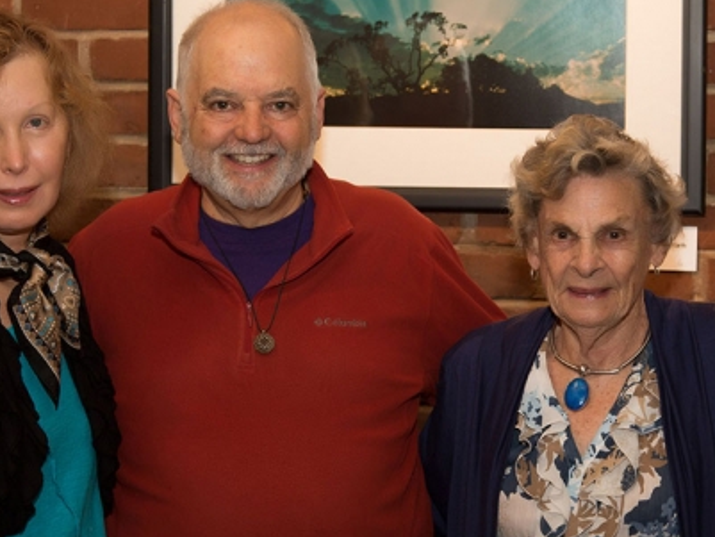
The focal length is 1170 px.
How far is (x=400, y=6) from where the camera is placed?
276 centimetres

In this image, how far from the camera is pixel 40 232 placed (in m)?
2.08

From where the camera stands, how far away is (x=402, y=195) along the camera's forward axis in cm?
278

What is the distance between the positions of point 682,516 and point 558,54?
1184 millimetres

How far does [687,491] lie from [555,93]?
109 cm

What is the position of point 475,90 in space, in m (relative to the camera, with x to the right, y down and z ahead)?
(0.28, -0.42, 2.75)

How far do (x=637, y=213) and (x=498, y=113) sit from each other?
749 mm

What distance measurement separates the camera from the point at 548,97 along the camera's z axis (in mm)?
2732

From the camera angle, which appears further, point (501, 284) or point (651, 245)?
point (501, 284)

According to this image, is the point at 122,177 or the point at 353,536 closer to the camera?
the point at 353,536

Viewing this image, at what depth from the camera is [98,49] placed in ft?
9.46

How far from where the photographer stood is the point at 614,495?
6.63 feet

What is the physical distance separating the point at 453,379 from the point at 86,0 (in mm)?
1353

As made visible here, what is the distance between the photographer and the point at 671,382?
207 cm

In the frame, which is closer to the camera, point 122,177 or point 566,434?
point 566,434

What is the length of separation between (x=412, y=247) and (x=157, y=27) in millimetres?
890

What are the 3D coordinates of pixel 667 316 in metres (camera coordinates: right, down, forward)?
(0.58, 0.09, 2.16)

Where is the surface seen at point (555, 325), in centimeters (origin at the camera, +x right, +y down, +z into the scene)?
(38, 11, 224)

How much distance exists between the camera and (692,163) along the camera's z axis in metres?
2.64

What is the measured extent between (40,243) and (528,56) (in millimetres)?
1235

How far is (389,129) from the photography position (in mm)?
2792
